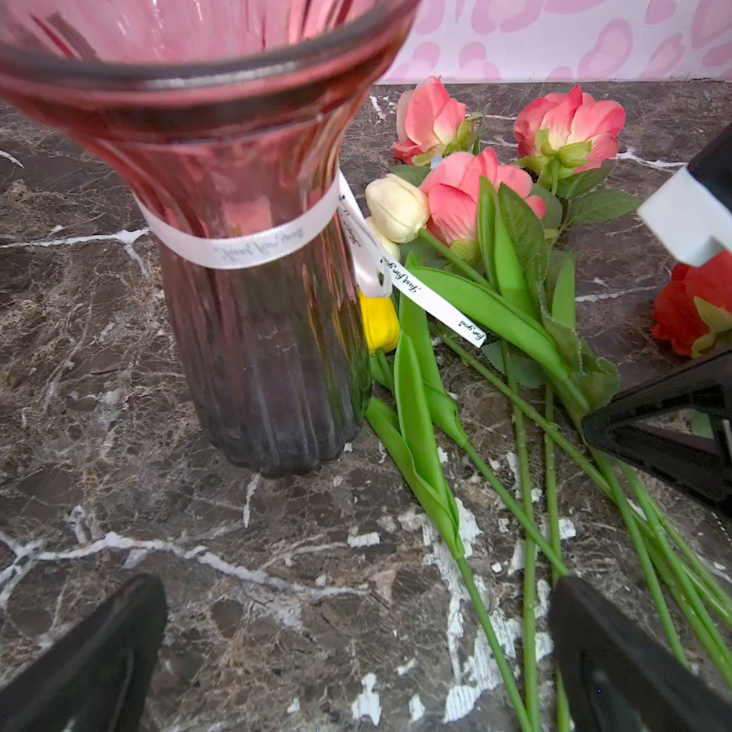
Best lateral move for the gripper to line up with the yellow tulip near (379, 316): right.
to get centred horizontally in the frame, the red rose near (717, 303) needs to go left.
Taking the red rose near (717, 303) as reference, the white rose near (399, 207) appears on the left side in the photo.
